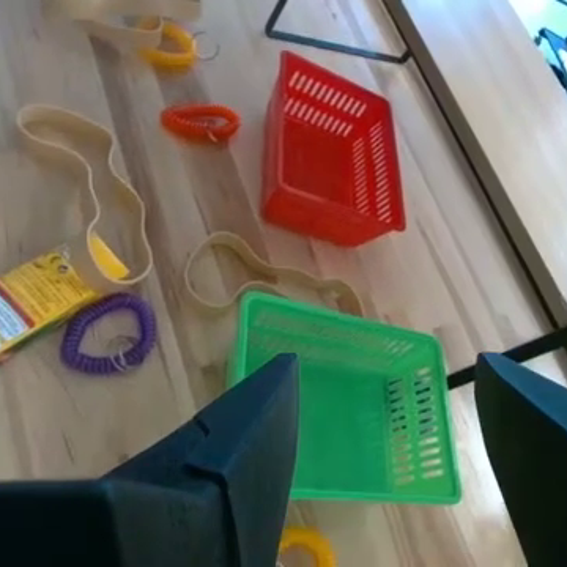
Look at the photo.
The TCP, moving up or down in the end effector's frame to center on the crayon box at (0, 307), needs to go 0.050 meters down.
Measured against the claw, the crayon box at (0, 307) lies left.
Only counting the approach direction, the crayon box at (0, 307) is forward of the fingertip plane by 0.146 meters.
